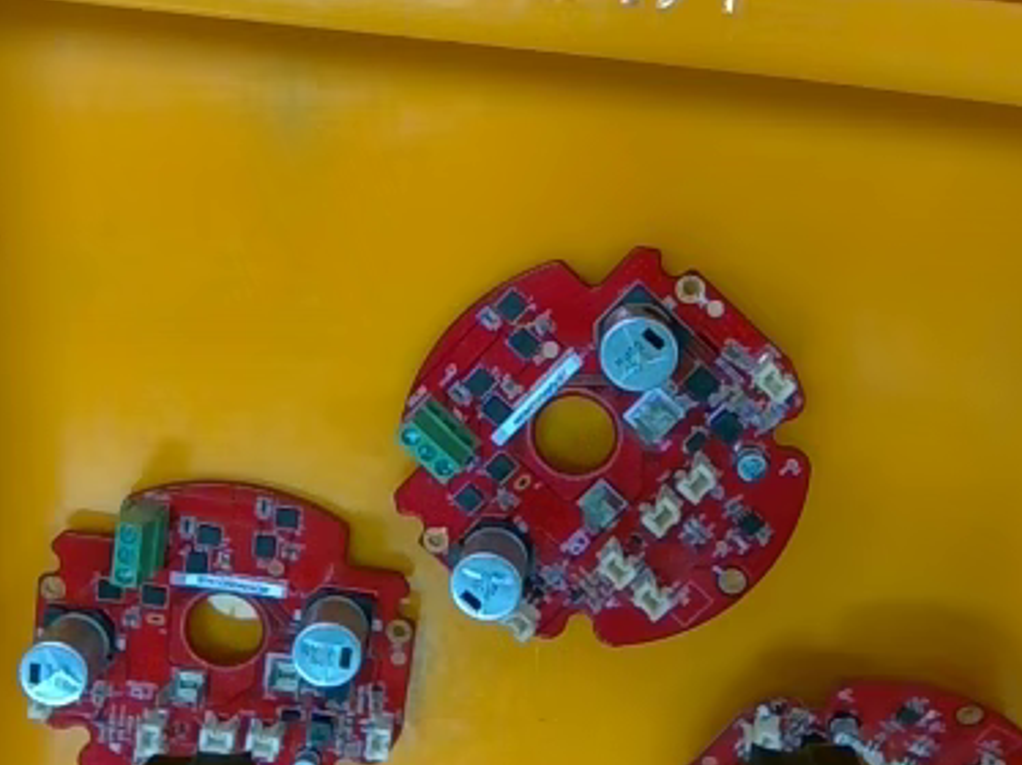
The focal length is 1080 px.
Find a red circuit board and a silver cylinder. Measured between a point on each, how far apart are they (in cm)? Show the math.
Red circuit board: pixel (725, 392), depth ≈ 23.8 cm
Silver cylinder: pixel (64, 659), depth ≈ 24.4 cm
Gap across the image ≈ 16.2 cm
Depth gap = 24.4 − 23.8 = 0.6 cm
Straight-line distance = √(gap across the image² + depth gap²) = √(16.2² + 0.6²) = 16.2 cm
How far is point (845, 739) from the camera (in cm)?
26.2
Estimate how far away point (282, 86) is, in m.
0.229
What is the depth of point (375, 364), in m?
0.248
